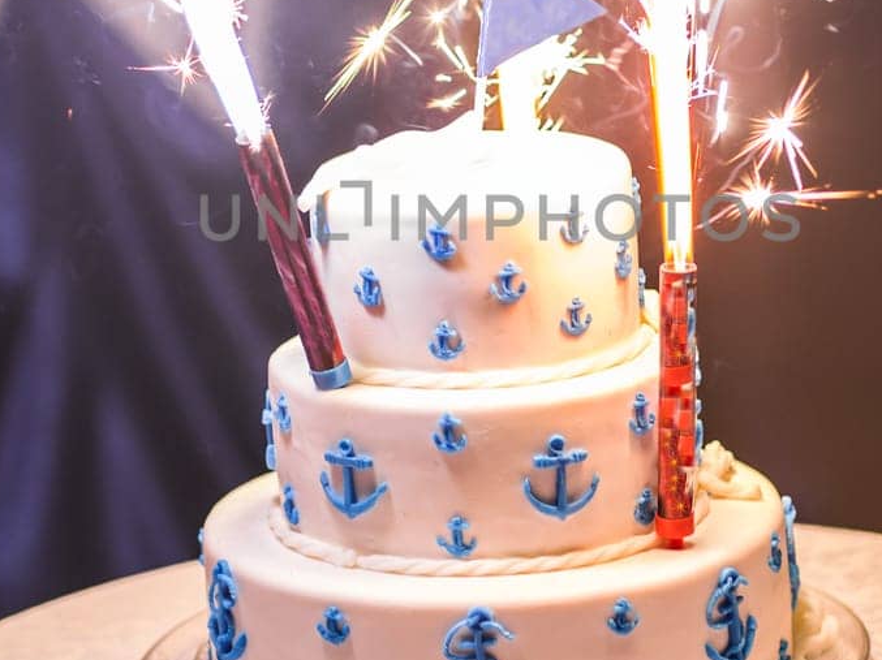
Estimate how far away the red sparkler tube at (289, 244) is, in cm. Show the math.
Endpoints: (256, 145), (335, 389)
Actual span ≈ 28.9 cm
Span in pixels = √((335 - 256)² + (389 - 145)²) = 256 px
Focal length ≈ 1900 px
Distance from the camera = focal length · actual span / span in pixels = 1900 · 28.9 / 256 = 214.5 cm
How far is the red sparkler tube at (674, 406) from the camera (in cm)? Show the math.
Endpoints: (679, 267), (676, 548)
Actual span ≈ 31.1 cm
Span in pixels = √((679 - 676)² + (548 - 267)²) = 281 px
Distance from the camera = focal length · actual span / span in pixels = 1900 · 31.1 / 281 = 210.3 cm
